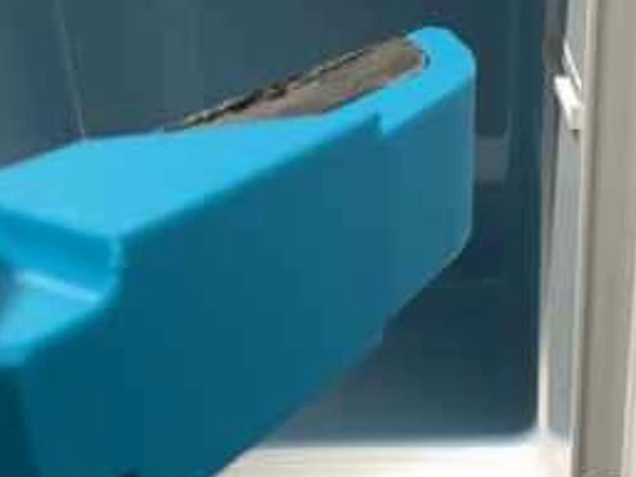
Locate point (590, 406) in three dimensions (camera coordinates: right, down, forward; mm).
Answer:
(77, 48, 301)

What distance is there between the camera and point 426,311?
19.25 inches

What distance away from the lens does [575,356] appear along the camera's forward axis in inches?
11.85

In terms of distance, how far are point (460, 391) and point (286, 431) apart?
0.071 meters

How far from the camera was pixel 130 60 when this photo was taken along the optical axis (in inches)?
19.20

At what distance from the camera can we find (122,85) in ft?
1.620

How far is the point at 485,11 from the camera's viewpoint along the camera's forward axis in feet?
1.497

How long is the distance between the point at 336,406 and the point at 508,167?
134 millimetres

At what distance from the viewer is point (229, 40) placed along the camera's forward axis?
1.567ft

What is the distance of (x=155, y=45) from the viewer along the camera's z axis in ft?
1.586

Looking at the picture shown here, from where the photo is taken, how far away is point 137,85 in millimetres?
493

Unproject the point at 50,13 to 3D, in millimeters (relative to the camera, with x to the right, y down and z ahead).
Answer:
(-113, -96, 478)

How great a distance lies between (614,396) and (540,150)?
0.201m

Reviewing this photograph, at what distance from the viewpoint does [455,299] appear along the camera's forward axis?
0.492 metres

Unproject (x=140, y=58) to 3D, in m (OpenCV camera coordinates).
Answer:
(-0.077, -0.079, 0.487)
